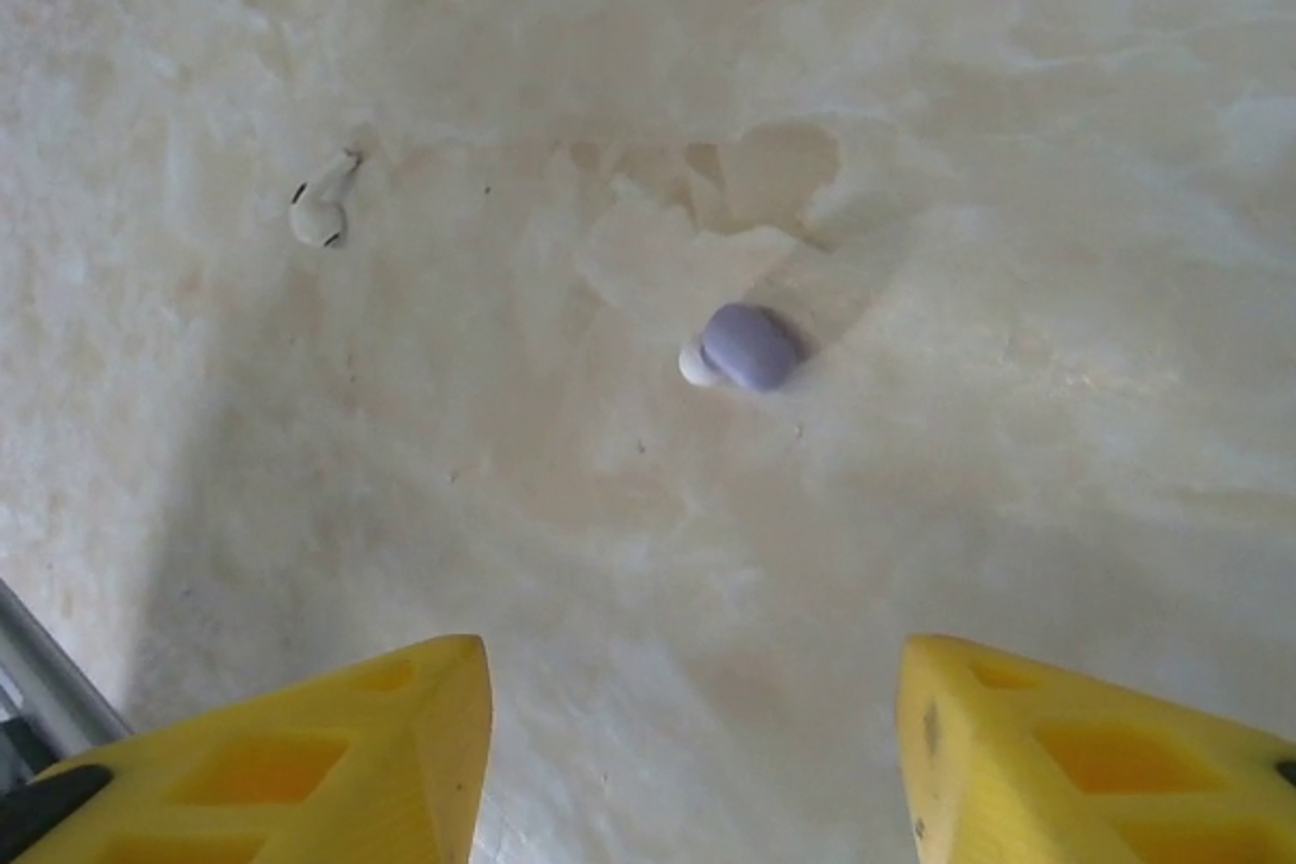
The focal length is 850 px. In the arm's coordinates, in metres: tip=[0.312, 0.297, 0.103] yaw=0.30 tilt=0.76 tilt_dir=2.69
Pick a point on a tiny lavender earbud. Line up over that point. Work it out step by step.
Tiny lavender earbud: at (746, 349)
Spot straight below the gripper: (950, 553)
Offset right in the picture ≈ -0.038 m
Offset up in the picture ≈ 0.041 m
Picture right, in the arm's axes = (cos(yaw), sin(yaw)) = (cos(0.30), sin(0.30)) = (0.955, 0.296)
Picture up, in the arm's axes = (-sin(yaw), cos(yaw)) = (-0.296, 0.955)
Move = offset right × picture right + offset up × picture up = -0.038 × (0.955, 0.296) + 0.041 × (-0.296, 0.955) = (-0.048, 0.028) m
Goal = tip + move = (0.312, 0.297) + (-0.048, 0.028) = (0.264, 0.325) m
Length of the move = √((-0.048)² + 0.028²) = 0.056 m
Lined up before moving (within 0.02 m)? 0.056 ≥ 0.02, so no
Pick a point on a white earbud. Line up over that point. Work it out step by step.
White earbud: at (317, 216)
Spot straight below the gripper: (950, 553)
Offset right in the picture ≈ -0.197 m
Offset up in the picture ≈ 0.089 m
Picture right, in the arm's axes = (cos(yaw), sin(yaw)) = (cos(0.30), sin(0.30)) = (0.955, 0.296)
Picture up, in the arm's axes = (-sin(yaw), cos(yaw)) = (-0.296, 0.955)
Move = offset right × picture right + offset up × picture up = -0.197 × (0.955, 0.296) + 0.089 × (-0.296, 0.955) = (-0.214, 0.027) m
Goal = tip + move = (0.312, 0.297) + (-0.214, 0.027) = (0.098, 0.324) m
Length of the move = √((-0.214)² + 0.027²) = 0.216 m
Lined up before moving (within 0.02 m)? 0.216 ≥ 0.02, so no
